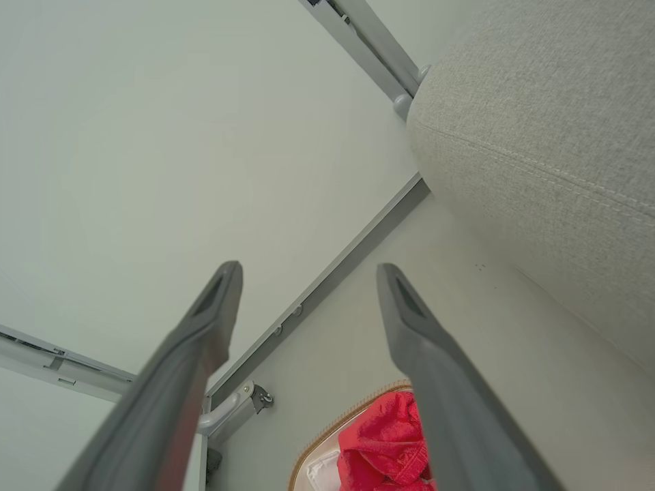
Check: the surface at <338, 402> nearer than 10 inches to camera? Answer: No
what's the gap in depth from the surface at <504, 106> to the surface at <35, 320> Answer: 17.2 inches
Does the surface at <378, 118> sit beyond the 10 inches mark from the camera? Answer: Yes
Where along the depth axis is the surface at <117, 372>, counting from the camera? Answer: 33.5 inches
